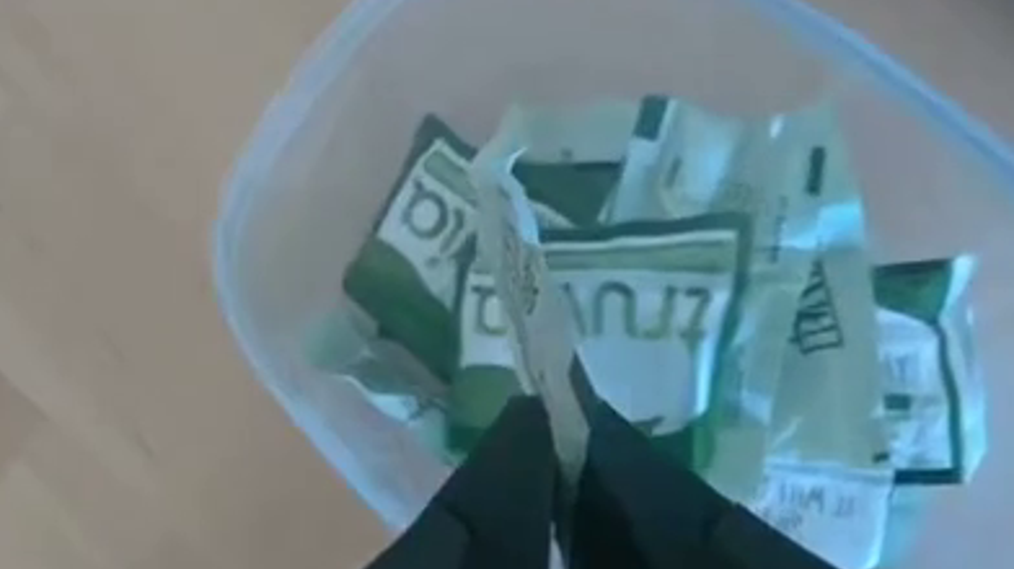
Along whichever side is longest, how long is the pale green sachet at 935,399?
Roughly 36 mm.
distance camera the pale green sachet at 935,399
Roughly 135 mm.
